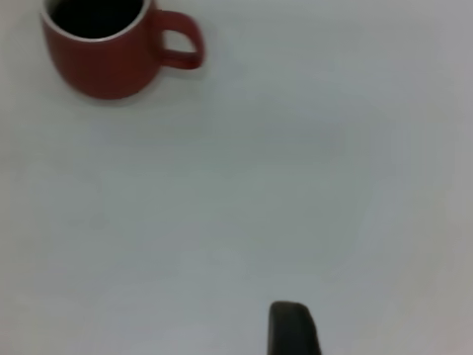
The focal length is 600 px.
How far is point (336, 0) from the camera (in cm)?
54.0
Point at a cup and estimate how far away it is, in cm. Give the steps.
Location: (111, 67)
Opposite edges: (47, 47), (156, 2)
Size in the image = √((156 − 47)² + (47 − 2)²) = 118 px
True size ≈ 9.0 cm
Distance from the camera = focal length × true size ÷ size in the image = 600 × 9.0 ÷ 118 = 45.8 cm
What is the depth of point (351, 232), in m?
0.46
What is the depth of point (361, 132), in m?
0.49
